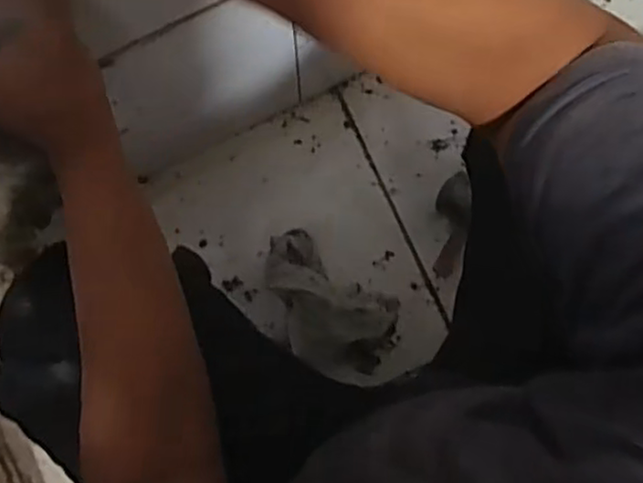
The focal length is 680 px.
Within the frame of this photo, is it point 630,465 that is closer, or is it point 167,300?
point 630,465

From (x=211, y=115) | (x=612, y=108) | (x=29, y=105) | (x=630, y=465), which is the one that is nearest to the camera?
(x=630, y=465)

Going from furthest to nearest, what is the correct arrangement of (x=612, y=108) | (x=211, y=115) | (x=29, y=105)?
(x=211, y=115), (x=29, y=105), (x=612, y=108)

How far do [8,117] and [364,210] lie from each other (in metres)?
0.532

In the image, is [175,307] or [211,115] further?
[211,115]

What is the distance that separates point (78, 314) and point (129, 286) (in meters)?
0.037

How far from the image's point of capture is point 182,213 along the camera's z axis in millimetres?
857

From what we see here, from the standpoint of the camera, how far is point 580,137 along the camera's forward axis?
0.282m

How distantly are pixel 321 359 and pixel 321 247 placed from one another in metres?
0.143

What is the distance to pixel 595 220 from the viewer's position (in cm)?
26.6

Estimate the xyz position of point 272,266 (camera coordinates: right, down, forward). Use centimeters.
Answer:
(-5.7, 2.8, 80.6)

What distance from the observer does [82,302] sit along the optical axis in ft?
1.388

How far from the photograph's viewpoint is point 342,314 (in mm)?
792

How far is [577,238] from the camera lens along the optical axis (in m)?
0.276

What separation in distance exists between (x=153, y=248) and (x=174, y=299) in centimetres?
3.5

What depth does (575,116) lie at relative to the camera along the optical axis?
0.288 metres

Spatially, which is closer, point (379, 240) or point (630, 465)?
point (630, 465)

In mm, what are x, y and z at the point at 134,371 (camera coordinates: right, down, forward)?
(-113, 78, 419)

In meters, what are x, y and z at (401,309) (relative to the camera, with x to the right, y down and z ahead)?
(0.099, 0.083, 0.851)

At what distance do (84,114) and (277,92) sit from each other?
0.391m

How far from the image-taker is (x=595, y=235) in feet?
0.876

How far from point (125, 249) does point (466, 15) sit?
0.808 feet

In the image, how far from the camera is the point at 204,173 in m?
0.850
